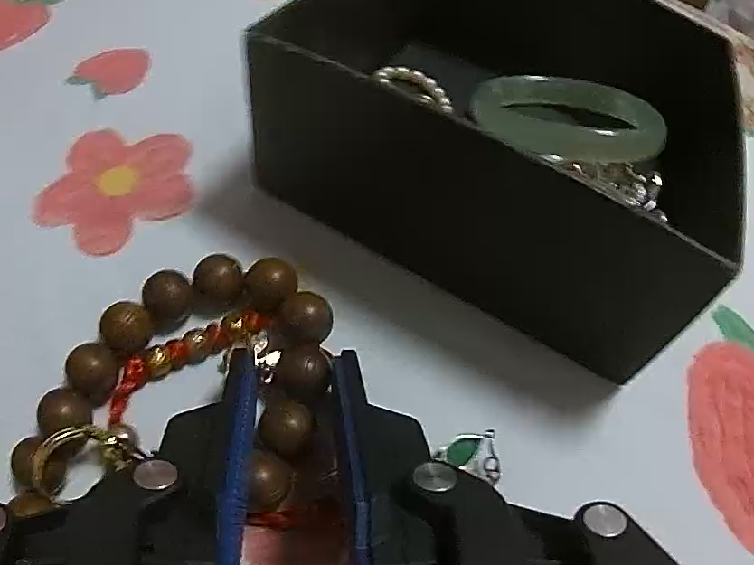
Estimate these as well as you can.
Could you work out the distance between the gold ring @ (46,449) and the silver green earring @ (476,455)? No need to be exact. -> roughly 10 cm
